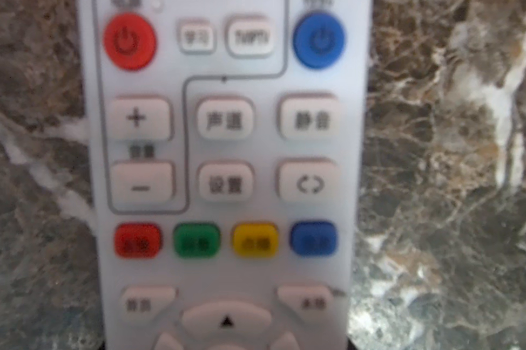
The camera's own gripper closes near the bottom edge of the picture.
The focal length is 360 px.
What planar nudge makes the fingers point straight at the long white plastic remote control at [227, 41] (cm)?
Shift it 0.1 centimetres right and 7.4 centimetres up.
